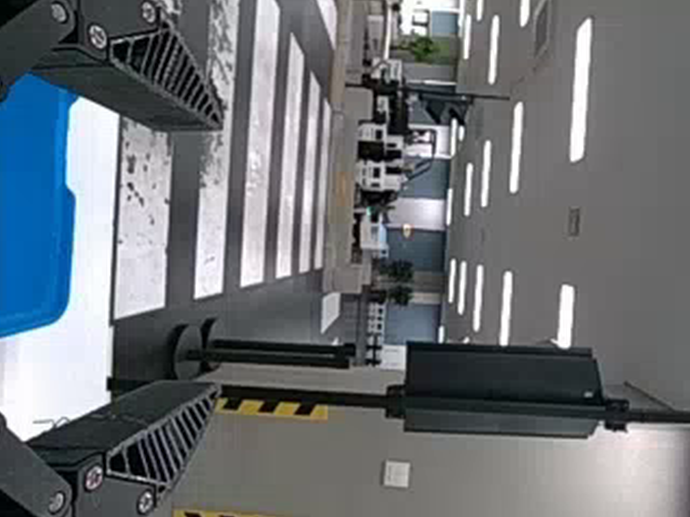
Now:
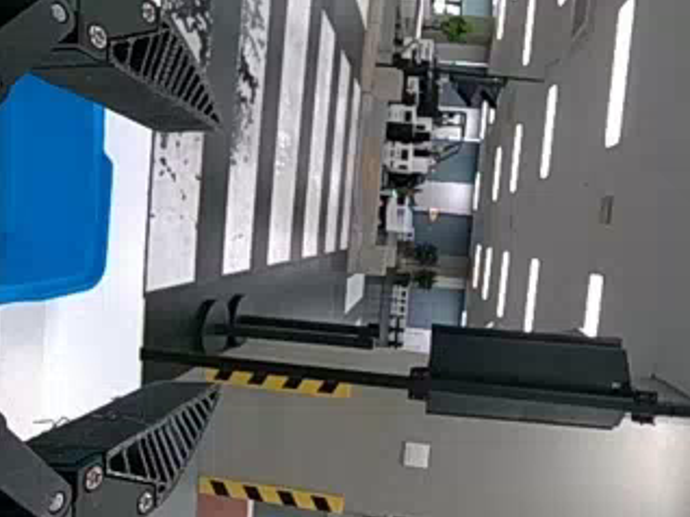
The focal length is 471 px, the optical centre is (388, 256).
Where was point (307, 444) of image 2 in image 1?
[284, 468]
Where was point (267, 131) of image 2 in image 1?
[238, 153]
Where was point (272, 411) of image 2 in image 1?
[249, 436]
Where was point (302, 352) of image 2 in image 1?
[278, 375]
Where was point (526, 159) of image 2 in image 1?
[495, 175]
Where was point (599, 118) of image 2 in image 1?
[564, 134]
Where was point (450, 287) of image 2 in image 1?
[425, 303]
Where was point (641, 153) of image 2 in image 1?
[604, 167]
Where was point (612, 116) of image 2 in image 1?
[576, 132]
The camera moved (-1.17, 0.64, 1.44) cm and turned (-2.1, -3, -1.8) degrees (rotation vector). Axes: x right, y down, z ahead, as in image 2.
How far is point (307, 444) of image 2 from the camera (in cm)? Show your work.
Same point in image 1: (284, 468)
Lens distortion: small
Corrected for the turn = (284, 468) rotated by (2.1, 3, 1.8) degrees = (305, 443)
Disparity in x = 305 - 307 = -2 px, too small to triangulate
Depth: about 247.5 cm
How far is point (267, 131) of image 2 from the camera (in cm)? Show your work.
Same point in image 1: (238, 153)
Lens distortion: small
Corrected for the turn = (238, 153) rotated by (2.1, 3, 1.8) degrees = (267, 132)
Disparity in y = 132 - 131 = 1 px, too small to triangulate
Depth: about 312.4 cm
